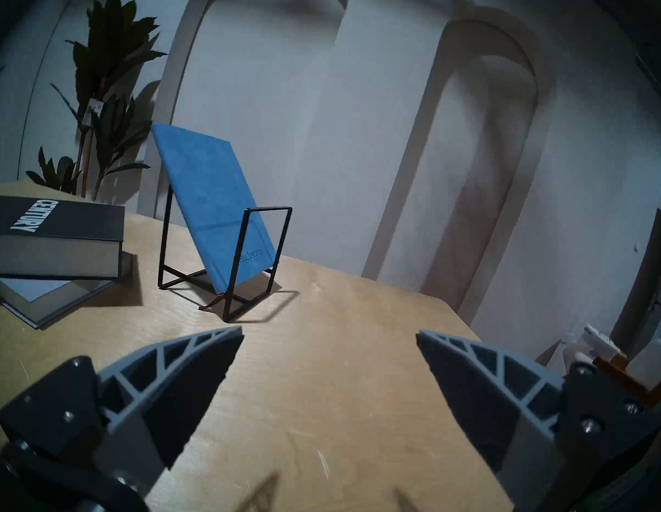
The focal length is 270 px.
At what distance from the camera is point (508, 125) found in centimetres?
148.2

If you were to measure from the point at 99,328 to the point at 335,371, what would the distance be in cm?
25.3

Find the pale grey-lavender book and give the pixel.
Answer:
(40, 292)

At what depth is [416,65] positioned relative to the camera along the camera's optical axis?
3.976 ft

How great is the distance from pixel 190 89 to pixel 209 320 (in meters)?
1.591

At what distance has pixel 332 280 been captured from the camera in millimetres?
554

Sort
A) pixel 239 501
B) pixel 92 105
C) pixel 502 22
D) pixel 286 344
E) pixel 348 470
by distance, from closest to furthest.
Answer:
pixel 239 501, pixel 348 470, pixel 286 344, pixel 92 105, pixel 502 22

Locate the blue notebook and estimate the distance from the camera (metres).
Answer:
(214, 197), 0.337 metres

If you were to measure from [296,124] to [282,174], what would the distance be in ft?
0.945

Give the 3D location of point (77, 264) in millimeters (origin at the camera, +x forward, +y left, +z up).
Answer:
(236, 262, -9)

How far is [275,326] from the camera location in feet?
1.113

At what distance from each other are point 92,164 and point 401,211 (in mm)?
1768

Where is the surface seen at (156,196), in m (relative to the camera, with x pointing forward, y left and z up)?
(1.499, 1.040, 0.359)

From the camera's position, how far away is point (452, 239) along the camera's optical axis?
1.666m

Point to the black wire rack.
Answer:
[237, 258]

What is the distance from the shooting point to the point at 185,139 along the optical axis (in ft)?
1.052

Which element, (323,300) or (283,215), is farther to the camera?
(283,215)

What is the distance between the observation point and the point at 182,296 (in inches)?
13.31

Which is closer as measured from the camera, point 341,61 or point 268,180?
point 341,61

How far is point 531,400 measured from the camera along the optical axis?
61 mm
